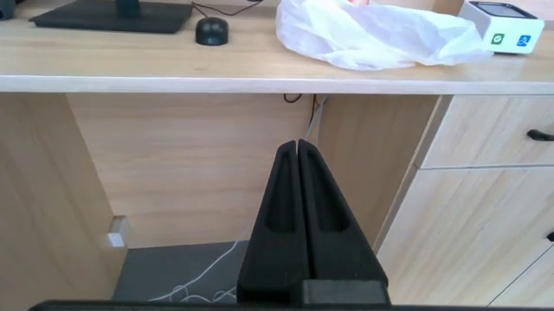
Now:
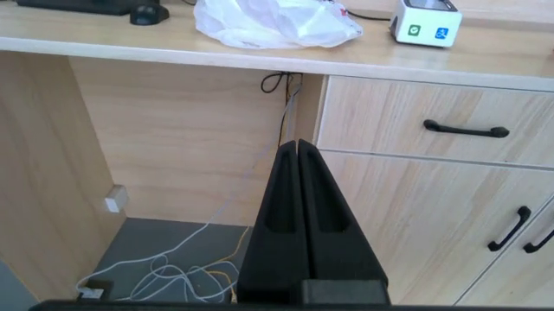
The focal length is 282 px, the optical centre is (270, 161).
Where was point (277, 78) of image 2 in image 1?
hidden
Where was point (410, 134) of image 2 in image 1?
[512, 145]
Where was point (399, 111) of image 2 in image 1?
[509, 124]
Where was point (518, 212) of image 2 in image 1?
out of view
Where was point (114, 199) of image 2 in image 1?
[119, 234]
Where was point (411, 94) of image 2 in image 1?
[526, 107]
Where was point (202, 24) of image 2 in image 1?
[296, 43]
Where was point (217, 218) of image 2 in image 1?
[234, 238]
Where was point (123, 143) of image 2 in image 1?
[129, 172]
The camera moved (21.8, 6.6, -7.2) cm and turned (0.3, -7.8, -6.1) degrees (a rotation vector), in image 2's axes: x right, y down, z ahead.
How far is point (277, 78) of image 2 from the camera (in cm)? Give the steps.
In image 1: hidden, so can't triangulate
Estimated depth ~ 86.3 cm
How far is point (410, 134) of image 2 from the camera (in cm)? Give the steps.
In image 1: (512, 145)
Lens distortion: too large to triangulate
Estimated depth ~ 46.0 cm
